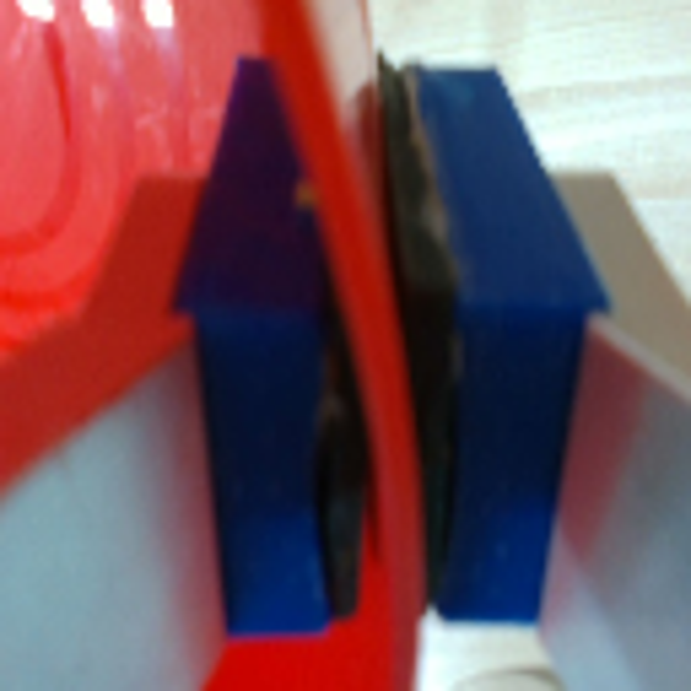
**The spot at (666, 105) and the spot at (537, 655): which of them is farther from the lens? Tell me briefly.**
The spot at (537, 655) is the farther one.

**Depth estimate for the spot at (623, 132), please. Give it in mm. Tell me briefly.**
Around 264 mm.

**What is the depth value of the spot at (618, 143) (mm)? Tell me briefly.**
Looks like 266 mm.

